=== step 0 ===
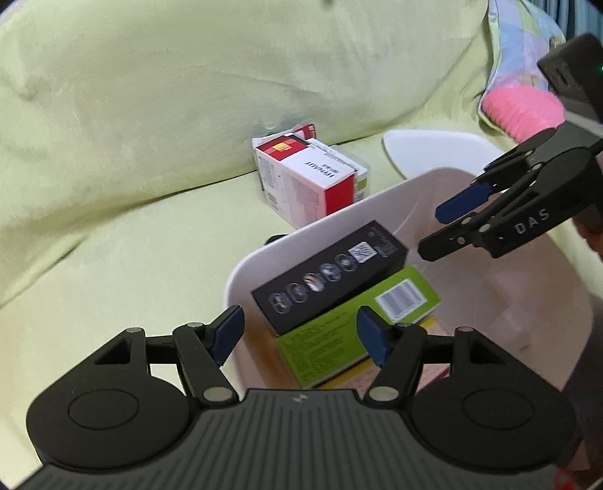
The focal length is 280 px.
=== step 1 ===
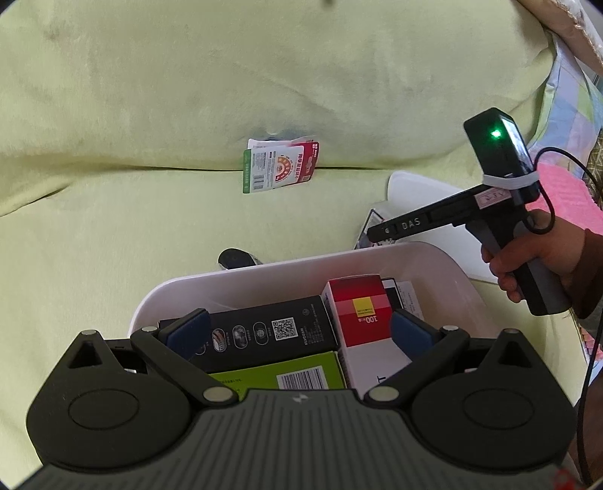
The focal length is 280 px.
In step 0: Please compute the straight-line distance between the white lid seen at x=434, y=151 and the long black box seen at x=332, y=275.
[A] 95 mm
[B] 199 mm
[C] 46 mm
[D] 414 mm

D

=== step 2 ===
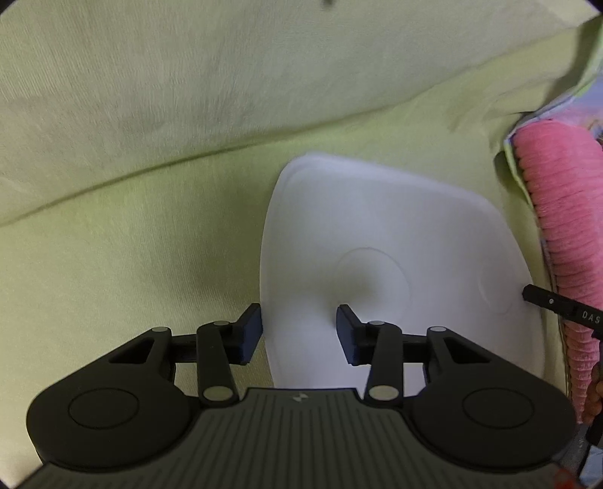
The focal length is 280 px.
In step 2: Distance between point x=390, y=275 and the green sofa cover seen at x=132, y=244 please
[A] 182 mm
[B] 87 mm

A

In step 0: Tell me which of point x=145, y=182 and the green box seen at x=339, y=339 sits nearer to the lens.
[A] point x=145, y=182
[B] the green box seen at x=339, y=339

B

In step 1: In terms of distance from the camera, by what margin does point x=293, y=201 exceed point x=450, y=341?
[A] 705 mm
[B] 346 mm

B

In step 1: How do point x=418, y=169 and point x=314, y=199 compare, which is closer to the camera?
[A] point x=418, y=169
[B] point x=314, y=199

B

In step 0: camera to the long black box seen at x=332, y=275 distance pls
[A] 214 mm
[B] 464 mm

A

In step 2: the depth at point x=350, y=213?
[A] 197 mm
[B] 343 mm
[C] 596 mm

A

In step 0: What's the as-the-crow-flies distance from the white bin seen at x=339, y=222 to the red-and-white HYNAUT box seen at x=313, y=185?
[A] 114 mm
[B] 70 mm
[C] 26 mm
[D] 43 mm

B

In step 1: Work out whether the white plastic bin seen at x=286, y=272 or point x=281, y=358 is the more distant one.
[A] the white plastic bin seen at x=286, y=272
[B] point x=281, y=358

A

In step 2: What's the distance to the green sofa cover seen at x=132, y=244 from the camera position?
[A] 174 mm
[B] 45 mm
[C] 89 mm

A

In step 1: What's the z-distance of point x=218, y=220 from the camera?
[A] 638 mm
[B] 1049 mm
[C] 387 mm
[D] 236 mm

C

